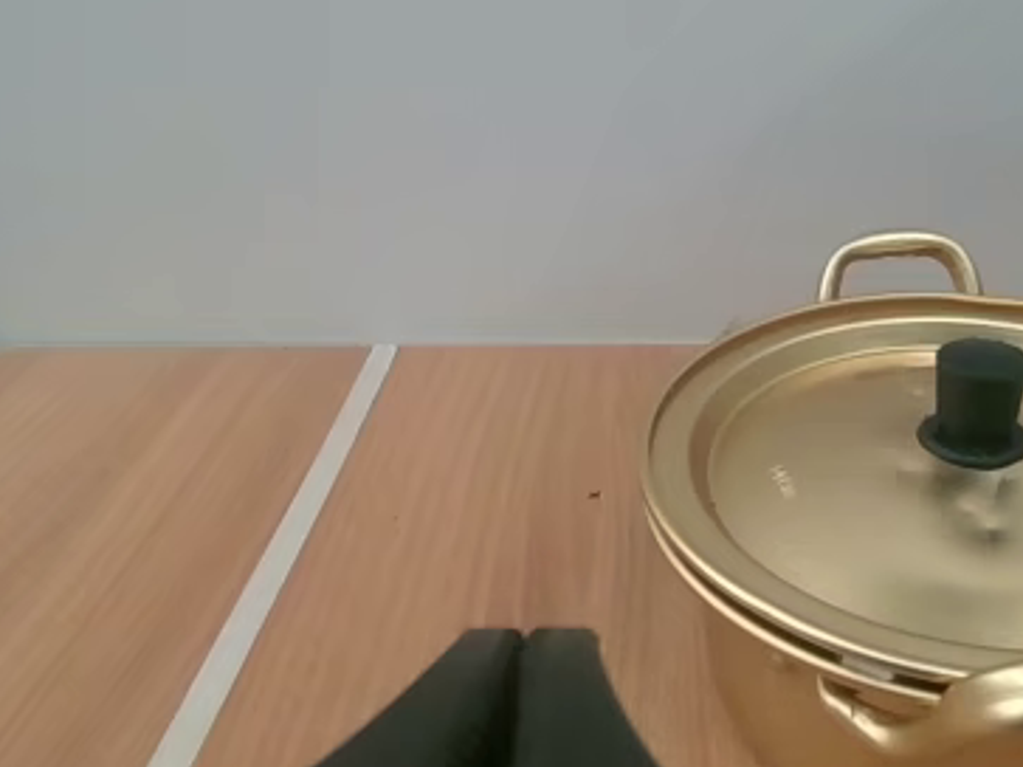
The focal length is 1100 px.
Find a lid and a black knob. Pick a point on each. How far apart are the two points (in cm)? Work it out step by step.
Lid: pixel (937, 486), depth ≈ 26.3 cm
Black knob: pixel (973, 432), depth ≈ 26.8 cm
Gap in the image plane ≈ 1.6 cm
Depth gap = 26.8 - 26.3 = 0.5 cm
Straight-line distance = sqrt(gap in the image plane^2 + depth gap^2) = sqrt(1.6^2 + 0.5^2) = 1.7 cm
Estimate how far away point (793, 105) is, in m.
0.433
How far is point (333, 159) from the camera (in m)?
0.455
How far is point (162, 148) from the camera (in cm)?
45.6
